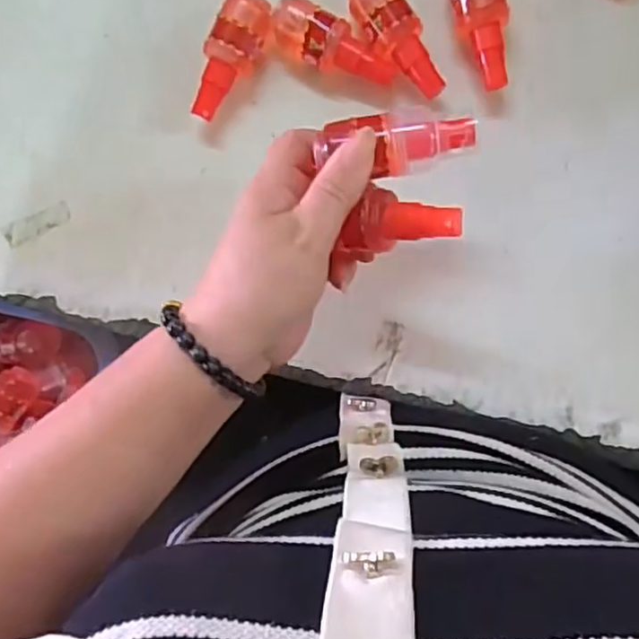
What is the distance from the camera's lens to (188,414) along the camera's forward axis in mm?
316

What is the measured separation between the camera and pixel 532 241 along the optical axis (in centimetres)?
39.0

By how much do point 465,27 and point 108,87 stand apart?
22.2 centimetres

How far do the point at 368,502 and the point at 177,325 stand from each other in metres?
0.11

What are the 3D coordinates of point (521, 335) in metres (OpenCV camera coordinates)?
(0.121, 0.009, 0.391)

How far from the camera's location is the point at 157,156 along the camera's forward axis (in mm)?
412

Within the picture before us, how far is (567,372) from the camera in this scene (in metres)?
0.39

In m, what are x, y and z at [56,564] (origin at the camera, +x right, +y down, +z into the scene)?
(-0.118, 0.110, 0.297)

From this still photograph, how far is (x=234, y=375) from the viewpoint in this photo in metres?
0.29

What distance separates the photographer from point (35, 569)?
290 millimetres

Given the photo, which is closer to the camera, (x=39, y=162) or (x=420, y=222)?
(x=420, y=222)

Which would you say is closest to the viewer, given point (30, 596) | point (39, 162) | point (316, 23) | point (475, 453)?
point (30, 596)

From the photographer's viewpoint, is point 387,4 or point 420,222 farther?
point 387,4

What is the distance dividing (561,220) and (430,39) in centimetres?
13.6

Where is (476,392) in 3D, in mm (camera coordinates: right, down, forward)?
(95, 44, 396)

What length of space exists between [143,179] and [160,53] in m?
0.08

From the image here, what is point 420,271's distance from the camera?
39.3cm

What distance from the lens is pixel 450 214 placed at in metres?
0.30

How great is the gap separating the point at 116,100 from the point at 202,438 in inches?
8.98

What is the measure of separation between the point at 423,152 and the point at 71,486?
22.1 centimetres

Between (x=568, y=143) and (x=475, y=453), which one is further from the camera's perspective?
(x=568, y=143)

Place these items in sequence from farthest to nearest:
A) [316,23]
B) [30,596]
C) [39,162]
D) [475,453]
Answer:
1. [39,162]
2. [316,23]
3. [475,453]
4. [30,596]

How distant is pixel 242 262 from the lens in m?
0.29
